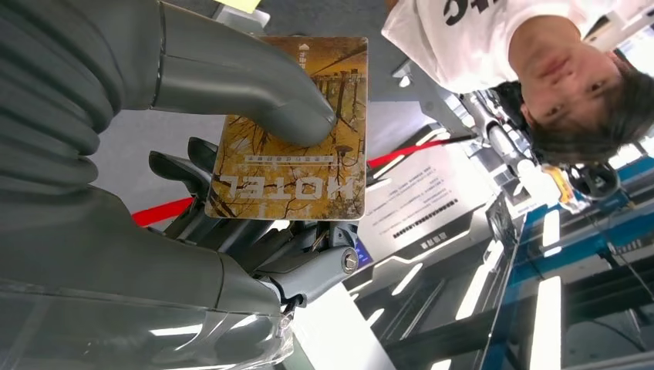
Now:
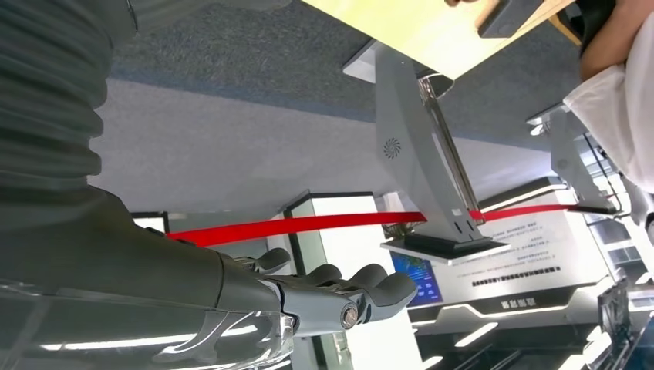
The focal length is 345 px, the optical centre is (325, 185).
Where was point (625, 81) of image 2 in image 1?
[411, 2]
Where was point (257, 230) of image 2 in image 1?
hidden
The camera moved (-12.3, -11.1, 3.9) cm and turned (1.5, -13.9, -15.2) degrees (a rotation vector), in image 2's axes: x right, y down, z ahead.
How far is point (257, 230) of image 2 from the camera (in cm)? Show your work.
Match in image 1: hidden, so can't triangulate
Depth by eye ≈ 101.4 cm
